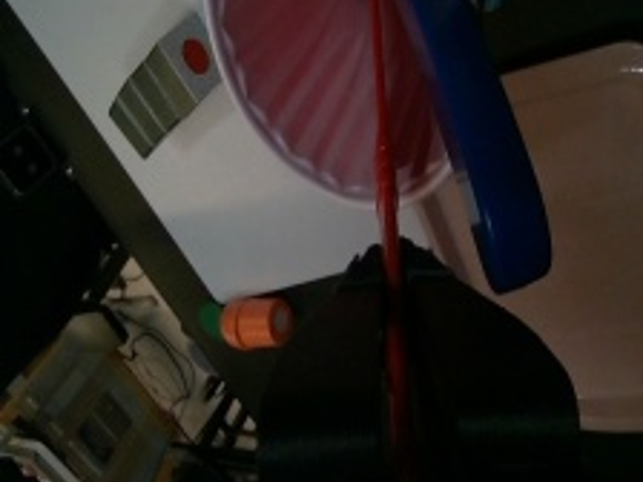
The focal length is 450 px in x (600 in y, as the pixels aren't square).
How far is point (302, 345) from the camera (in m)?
0.088
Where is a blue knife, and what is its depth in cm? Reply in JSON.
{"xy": [475, 107], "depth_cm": 11.2}
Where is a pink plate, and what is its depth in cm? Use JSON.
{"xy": [618, 222], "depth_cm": 25.6}
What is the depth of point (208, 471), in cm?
67.8
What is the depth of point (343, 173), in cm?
18.9
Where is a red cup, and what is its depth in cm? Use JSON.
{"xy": [288, 21], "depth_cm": 19.8}
